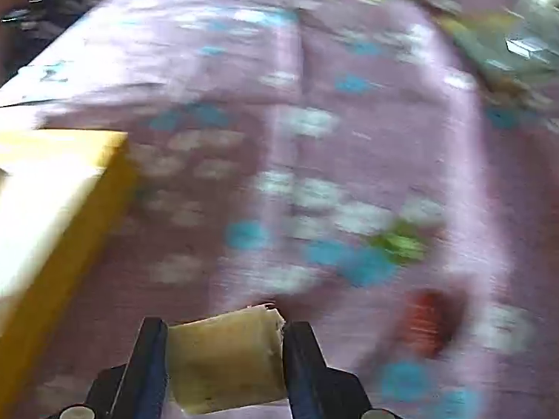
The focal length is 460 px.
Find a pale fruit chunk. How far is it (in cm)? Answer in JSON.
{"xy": [221, 360], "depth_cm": 10.9}
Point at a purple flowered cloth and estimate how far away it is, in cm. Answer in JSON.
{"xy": [292, 123], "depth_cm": 31.3}
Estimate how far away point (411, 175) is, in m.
0.250
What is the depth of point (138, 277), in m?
0.263
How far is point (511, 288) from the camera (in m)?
0.182
